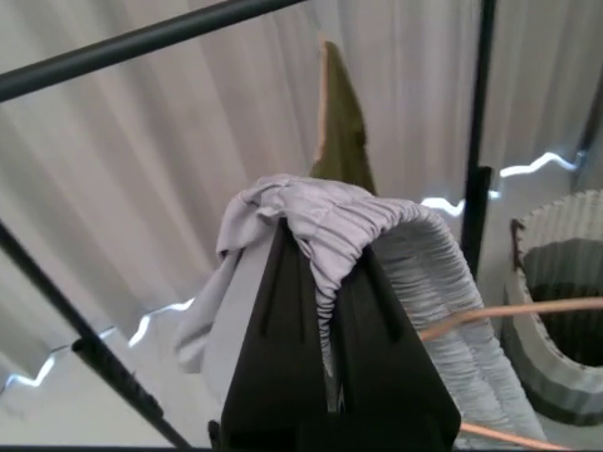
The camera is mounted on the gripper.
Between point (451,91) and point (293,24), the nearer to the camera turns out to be point (293,24).
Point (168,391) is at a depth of 1.36 meters.
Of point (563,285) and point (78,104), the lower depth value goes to point (78,104).
